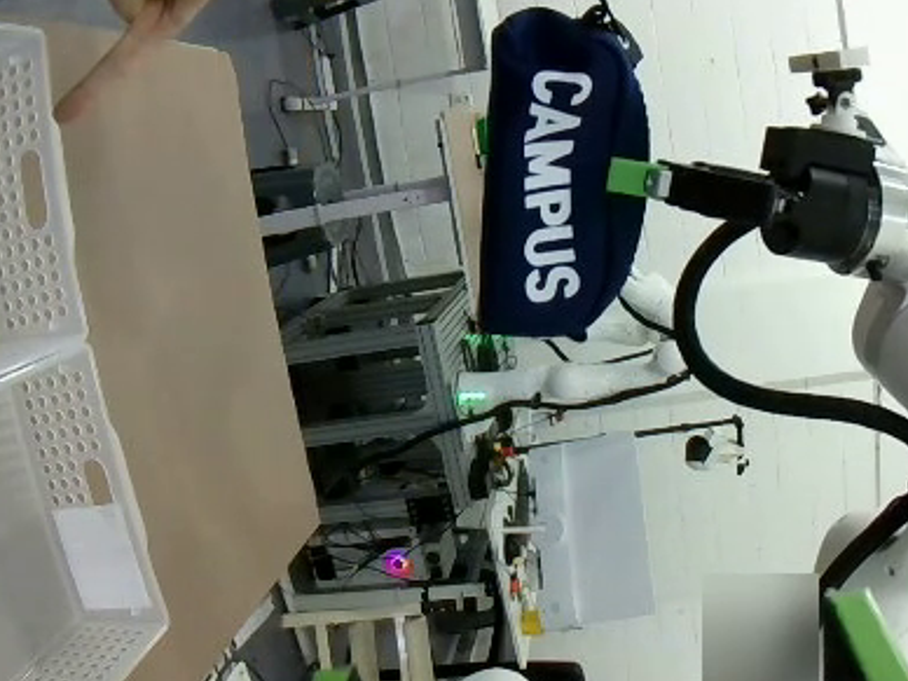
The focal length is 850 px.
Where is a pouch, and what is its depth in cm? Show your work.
Pixel: (562, 179)
Opposite edges: (557, 337), (574, 17)
Span in pixels = √((574 − 557)² + (337 − 17)²) = 320 px
True span ≈ 20.2 cm
Distance from the camera = focal length × true span ÷ span in pixels = 850 × 20.2 ÷ 320 = 53.7 cm
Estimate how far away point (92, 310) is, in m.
0.61
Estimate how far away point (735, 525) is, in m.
4.54
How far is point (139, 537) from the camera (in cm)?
53.7
